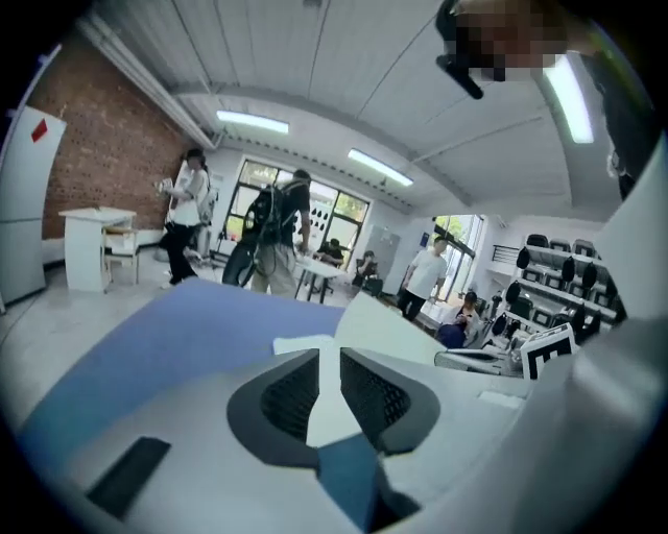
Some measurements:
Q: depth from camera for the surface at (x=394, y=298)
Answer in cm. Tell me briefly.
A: Along the camera's viewing axis, the surface at (x=394, y=298) is 440.4 centimetres out.
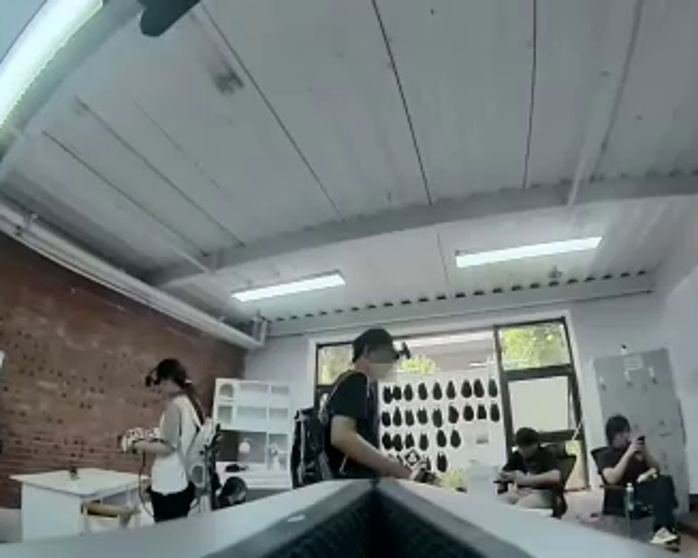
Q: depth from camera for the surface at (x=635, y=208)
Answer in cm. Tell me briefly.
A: Along the camera's viewing axis, the surface at (x=635, y=208) is 241.4 centimetres out.
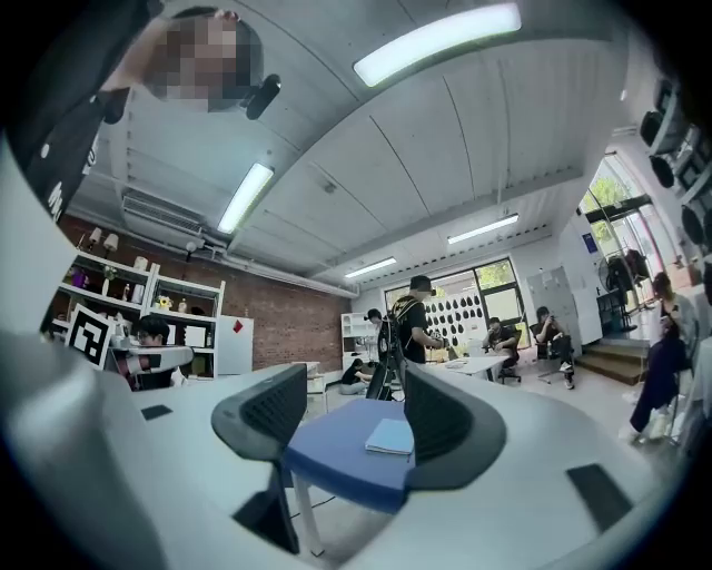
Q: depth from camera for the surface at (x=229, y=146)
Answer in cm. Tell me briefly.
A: Along the camera's viewing axis, the surface at (x=229, y=146) is 125.5 centimetres out.
